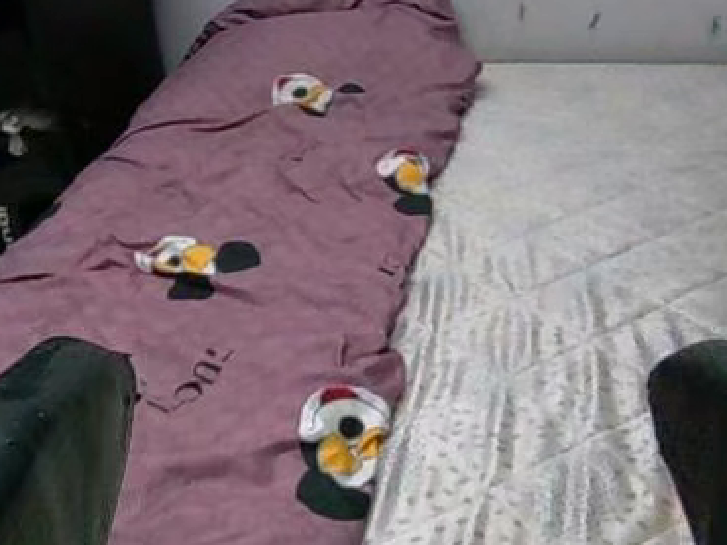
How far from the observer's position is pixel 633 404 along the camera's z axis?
2.124 ft

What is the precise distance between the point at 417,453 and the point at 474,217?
387 mm

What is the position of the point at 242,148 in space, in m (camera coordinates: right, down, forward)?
(-0.161, -0.162, 1.068)

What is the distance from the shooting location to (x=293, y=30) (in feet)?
4.308

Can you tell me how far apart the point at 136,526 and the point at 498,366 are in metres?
0.329

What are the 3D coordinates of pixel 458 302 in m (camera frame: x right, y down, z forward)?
(0.092, 0.030, 0.789)

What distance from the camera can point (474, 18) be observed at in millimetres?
1394

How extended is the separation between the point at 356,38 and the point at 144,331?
0.708 meters

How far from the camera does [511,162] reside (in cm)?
105.4

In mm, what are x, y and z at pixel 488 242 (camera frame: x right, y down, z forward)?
(134, -31, 884)

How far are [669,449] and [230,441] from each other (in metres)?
0.524

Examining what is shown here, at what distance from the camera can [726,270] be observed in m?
0.809

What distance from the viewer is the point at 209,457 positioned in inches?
22.92

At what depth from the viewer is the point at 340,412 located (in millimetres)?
625

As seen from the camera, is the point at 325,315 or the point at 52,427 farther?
the point at 325,315

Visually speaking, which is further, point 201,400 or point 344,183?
point 344,183

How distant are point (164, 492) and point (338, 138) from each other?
61.6 cm

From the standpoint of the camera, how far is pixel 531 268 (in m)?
0.834

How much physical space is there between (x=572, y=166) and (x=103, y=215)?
1.919ft

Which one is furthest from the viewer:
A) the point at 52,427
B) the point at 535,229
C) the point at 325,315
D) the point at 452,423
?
the point at 535,229

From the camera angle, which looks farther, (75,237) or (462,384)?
(75,237)

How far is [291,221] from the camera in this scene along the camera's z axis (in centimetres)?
90.9

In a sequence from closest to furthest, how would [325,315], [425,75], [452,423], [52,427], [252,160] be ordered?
[52,427] → [452,423] → [325,315] → [252,160] → [425,75]
